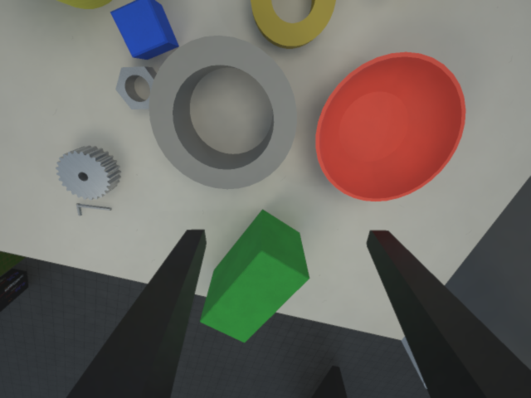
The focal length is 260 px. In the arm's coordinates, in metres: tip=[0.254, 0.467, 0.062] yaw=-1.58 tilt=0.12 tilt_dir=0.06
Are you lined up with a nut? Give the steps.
Nut: pixel (129, 85)
Spot straight below the gripper: (276, 159)
Error right in the image: about -0.125 m
Error up in the image: about 0.053 m
Image right, in the arm's axes = (cos(yaw), sin(yaw)) = (cos(-1.58), sin(-1.58)) = (-0.009, -1.000)
Image up, in the arm's axes = (-sin(yaw), cos(yaw)) = (1.000, -0.009)
Move = error right * image right + error up * image up = -0.125 * (-0.009, -1.000) + 0.053 * (1.000, -0.009) = (0.054, 0.125) m
Target = tip + move = (0.254, 0.467) + (0.054, 0.125) = (0.308, 0.592) m
Length of the move = sqrt(0.054^2 + 0.125^2) = 0.136 m
Lined up (within 0.02 m)? 0.136 >= 0.02, so no
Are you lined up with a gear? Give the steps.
Gear: pixel (95, 169)
Spot straight below the gripper: (276, 159)
Error right in the image: about -0.166 m
Error up in the image: about -0.019 m
Image right, in the arm's axes = (cos(yaw), sin(yaw)) = (cos(-1.58), sin(-1.58)) = (-0.009, -1.000)
Image up, in the arm's axes = (-sin(yaw), cos(yaw)) = (1.000, -0.009)
Move = error right * image right + error up * image up = -0.166 * (-0.009, -1.000) + (-0.019) * (1.000, -0.009) = (-0.018, 0.166) m
Target = tip + move = (0.254, 0.467) + (-0.018, 0.166) = (0.236, 0.633) m
Length of the move = sqrt((-0.018)^2 + 0.166^2) = 0.167 m
Lined up (within 0.02 m)? 0.167 >= 0.02, so no
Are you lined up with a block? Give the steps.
Block: pixel (255, 278)
Spot straight below the gripper: (276, 159)
Error right in the image: about -0.017 m
Error up in the image: about -0.098 m
Image right, in the arm's axes = (cos(yaw), sin(yaw)) = (cos(-1.58), sin(-1.58)) = (-0.009, -1.000)
Image up, in the arm's axes = (-sin(yaw), cos(yaw)) = (1.000, -0.009)
Move = error right * image right + error up * image up = -0.017 * (-0.009, -1.000) + (-0.098) * (1.000, -0.009) = (-0.098, 0.018) m
Target = tip + move = (0.254, 0.467) + (-0.098, 0.018) = (0.156, 0.485) m
Length of the move = sqrt((-0.098)^2 + 0.018^2) = 0.100 m
Lined up (within 0.02 m)? 0.100 >= 0.02, so no
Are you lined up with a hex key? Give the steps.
Hex key: pixel (90, 206)
Spot straight below the gripper: (276, 159)
Error right in the image: about -0.195 m
Error up in the image: about -0.067 m
Image right, in the arm's axes = (cos(yaw), sin(yaw)) = (cos(-1.58), sin(-1.58)) = (-0.009, -1.000)
Image up, in the arm's axes = (-sin(yaw), cos(yaw)) = (1.000, -0.009)
Move = error right * image right + error up * image up = -0.195 * (-0.009, -1.000) + (-0.067) * (1.000, -0.009) = (-0.065, 0.196) m
Target = tip + move = (0.254, 0.467) + (-0.065, 0.196) = (0.189, 0.663) m
Length of the move = sqrt((-0.065)^2 + 0.196^2) = 0.206 m
Lined up (within 0.02 m)? 0.206 >= 0.02, so no
